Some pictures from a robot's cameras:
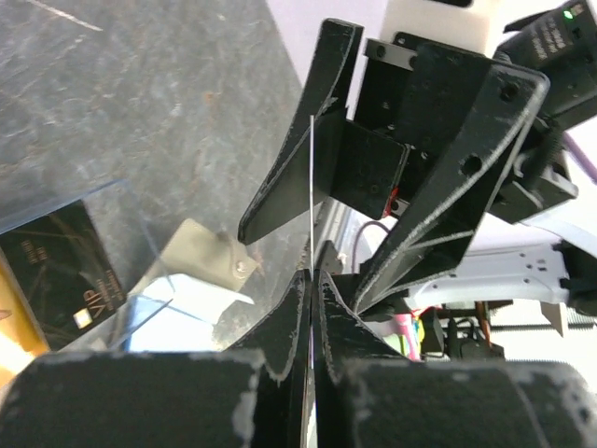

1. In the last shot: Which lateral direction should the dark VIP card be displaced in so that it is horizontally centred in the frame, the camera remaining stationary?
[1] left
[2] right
[2] right
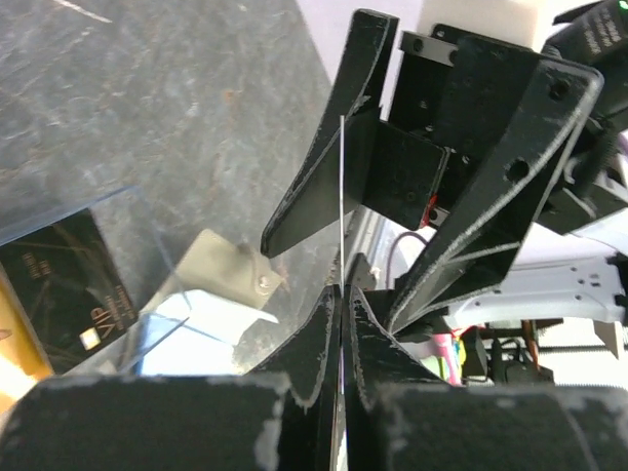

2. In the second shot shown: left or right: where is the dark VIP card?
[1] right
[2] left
[2] left
